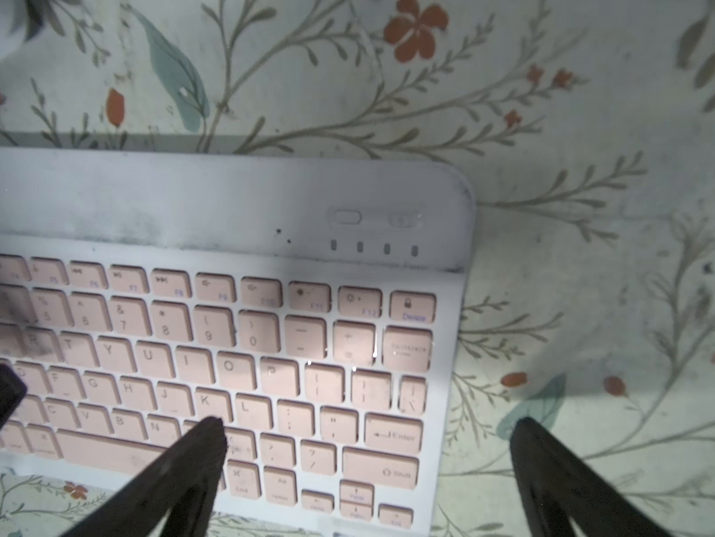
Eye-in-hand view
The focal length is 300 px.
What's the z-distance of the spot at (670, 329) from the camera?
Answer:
8.4cm
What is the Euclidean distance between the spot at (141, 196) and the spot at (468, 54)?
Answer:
10.8cm
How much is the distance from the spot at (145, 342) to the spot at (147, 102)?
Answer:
8.1cm
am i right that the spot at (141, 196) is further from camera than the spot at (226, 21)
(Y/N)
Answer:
Y
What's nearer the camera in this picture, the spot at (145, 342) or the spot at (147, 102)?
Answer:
the spot at (147, 102)
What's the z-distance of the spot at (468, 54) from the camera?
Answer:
7.3cm
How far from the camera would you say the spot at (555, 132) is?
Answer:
7.5cm
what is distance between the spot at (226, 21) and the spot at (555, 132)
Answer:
9.1cm
